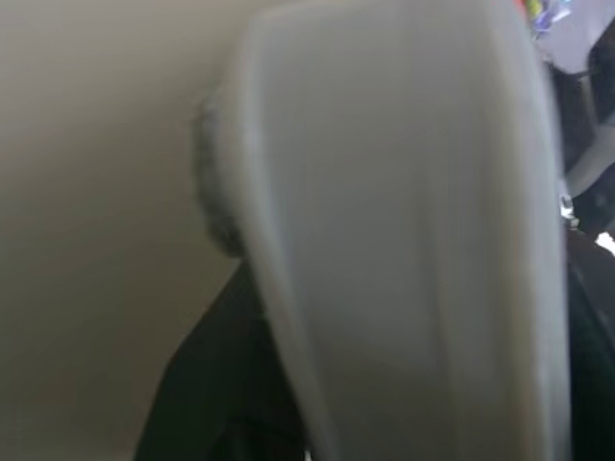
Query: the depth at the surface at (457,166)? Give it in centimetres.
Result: 5.6cm
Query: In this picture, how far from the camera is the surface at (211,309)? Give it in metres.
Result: 0.071m
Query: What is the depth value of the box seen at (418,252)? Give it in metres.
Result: 0.057m
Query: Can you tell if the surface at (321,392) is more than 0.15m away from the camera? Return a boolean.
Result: False
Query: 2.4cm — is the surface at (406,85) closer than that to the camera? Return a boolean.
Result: False
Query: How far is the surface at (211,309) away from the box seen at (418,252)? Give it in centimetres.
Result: 2.7cm
